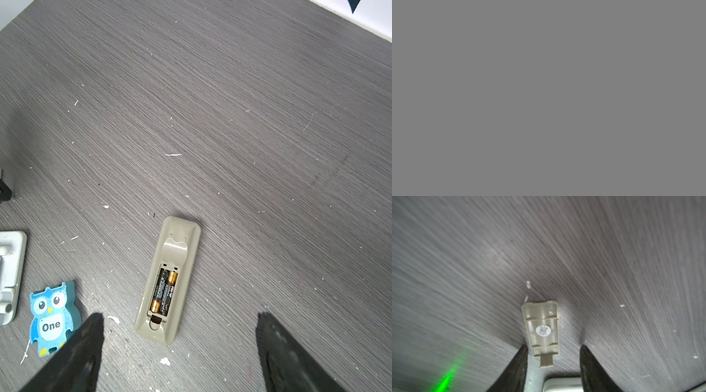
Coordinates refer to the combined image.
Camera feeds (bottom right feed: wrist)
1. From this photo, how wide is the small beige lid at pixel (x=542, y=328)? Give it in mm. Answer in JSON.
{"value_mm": 24}
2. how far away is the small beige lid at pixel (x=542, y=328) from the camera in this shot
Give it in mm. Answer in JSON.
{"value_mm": 83}
